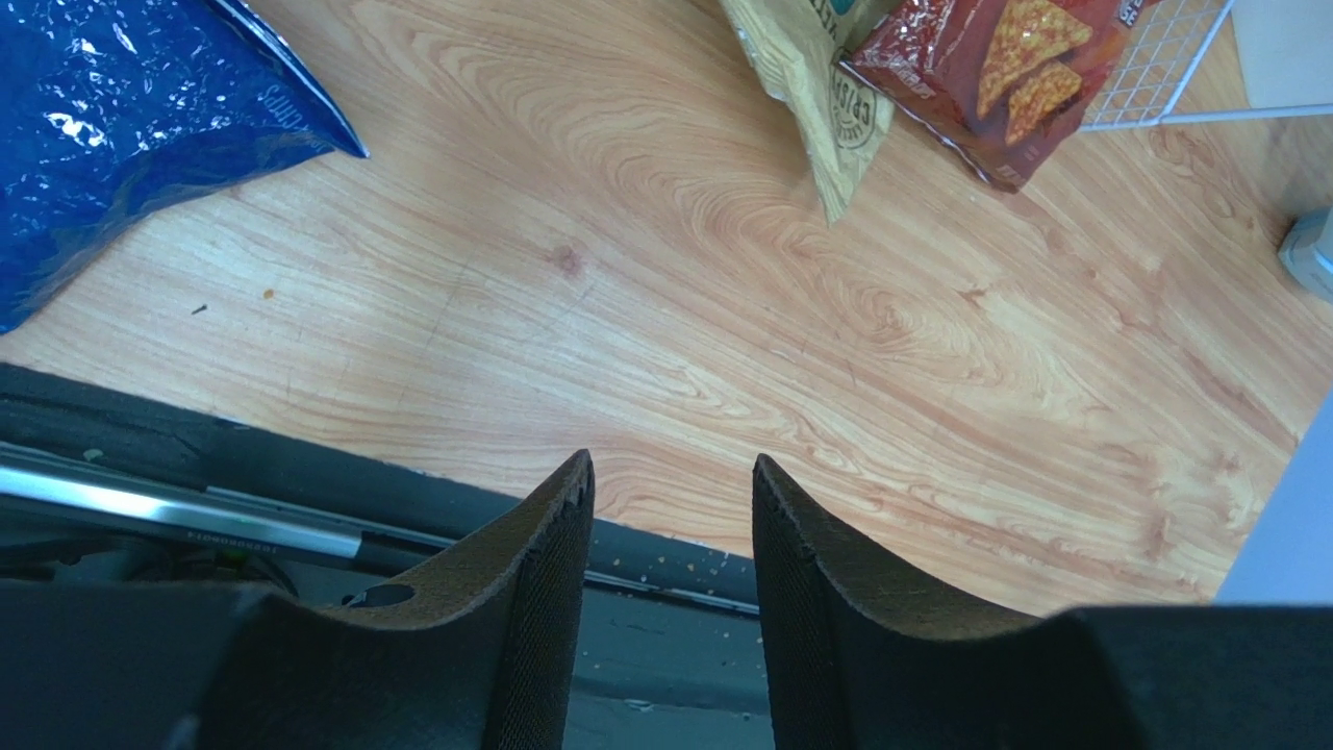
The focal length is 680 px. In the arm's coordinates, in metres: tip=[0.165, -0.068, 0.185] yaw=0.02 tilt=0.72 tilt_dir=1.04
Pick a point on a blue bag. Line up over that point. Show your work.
Blue bag: pixel (127, 124)
Spot straight below the gripper: (509, 323)
Gap right in the image ~ -0.113 m
Gap up in the image ~ 0.075 m
Image right, in the arm's axes = (cos(yaw), sin(yaw)) = (cos(0.02), sin(0.02)) = (1.000, 0.020)
Image up, in the arm's axes = (-sin(yaw), cos(yaw)) = (-0.020, 1.000)
Move = gap right * image right + gap up * image up = -0.113 * (1.000, 0.020) + 0.075 * (-0.020, 1.000) = (-0.115, 0.073) m
New position = tip + move = (0.165, -0.068) + (-0.115, 0.073) = (0.050, 0.005) m
Length of the move = sqrt((-0.115)**2 + 0.073**2) = 0.136 m
Already lined up (within 0.02 m)? 0.136 >= 0.02, so no
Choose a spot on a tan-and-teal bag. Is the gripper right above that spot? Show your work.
Tan-and-teal bag: pixel (814, 79)
Spot straight below the gripper: (509, 323)
Gap right in the image ~ 0.123 m
Gap up in the image ~ 0.105 m
Image right, in the arm's axes = (cos(yaw), sin(yaw)) = (cos(0.02), sin(0.02)) = (1.000, 0.020)
Image up, in the arm's axes = (-sin(yaw), cos(yaw)) = (-0.020, 1.000)
Move = gap right * image right + gap up * image up = 0.123 * (1.000, 0.020) + 0.105 * (-0.020, 1.000) = (0.121, 0.107) m
New position = tip + move = (0.165, -0.068) + (0.121, 0.107) = (0.286, 0.039) m
Length of the move = sqrt(0.121**2 + 0.107**2) = 0.162 m
Lined up (within 0.02 m)? 0.162 >= 0.02, so no
